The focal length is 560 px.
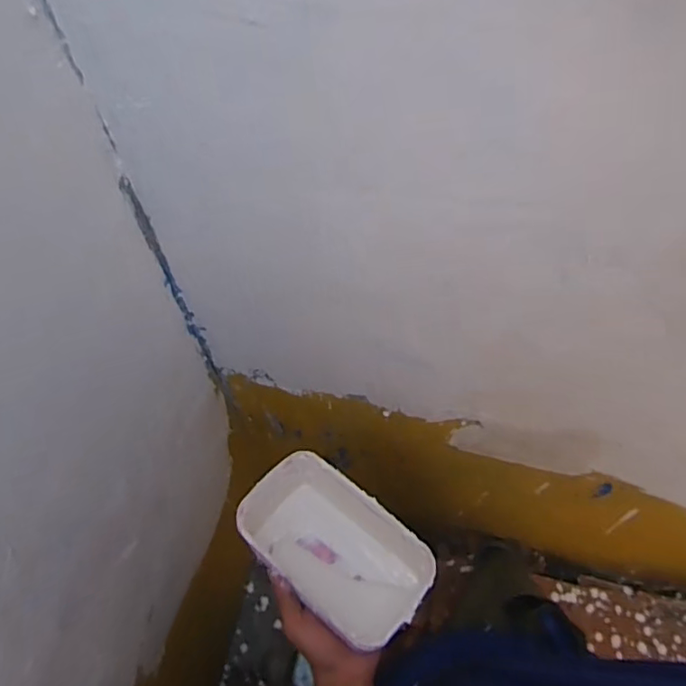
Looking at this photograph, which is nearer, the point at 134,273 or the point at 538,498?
the point at 134,273

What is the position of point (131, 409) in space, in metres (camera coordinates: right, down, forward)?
(-0.267, 0.084, 0.713)

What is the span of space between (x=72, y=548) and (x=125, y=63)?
1.686ft

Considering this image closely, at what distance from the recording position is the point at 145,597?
876 millimetres

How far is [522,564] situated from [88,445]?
46.71 inches

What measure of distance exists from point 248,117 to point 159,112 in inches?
3.52

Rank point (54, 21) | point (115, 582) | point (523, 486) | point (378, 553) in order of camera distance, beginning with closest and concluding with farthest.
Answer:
1. point (54, 21)
2. point (378, 553)
3. point (115, 582)
4. point (523, 486)

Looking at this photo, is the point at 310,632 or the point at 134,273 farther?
the point at 134,273

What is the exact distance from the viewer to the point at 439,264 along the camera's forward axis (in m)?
0.610

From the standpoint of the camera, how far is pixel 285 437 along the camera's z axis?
119.5cm

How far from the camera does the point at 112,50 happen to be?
1.593 feet

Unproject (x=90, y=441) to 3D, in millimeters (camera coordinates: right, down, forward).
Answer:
(-285, 112, 637)

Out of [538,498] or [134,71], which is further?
[538,498]

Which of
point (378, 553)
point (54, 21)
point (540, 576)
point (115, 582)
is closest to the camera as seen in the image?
point (54, 21)

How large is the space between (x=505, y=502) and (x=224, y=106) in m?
1.019

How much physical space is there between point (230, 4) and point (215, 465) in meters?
0.831

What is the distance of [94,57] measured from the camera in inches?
19.46

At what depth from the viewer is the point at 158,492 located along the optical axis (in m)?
0.840

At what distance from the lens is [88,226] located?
22.48 inches

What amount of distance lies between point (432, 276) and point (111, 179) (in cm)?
35.8

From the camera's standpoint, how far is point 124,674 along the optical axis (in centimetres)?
84.8

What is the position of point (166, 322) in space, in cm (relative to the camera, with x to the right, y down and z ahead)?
(-24.1, -2.8, 76.9)

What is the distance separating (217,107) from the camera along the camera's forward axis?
520mm
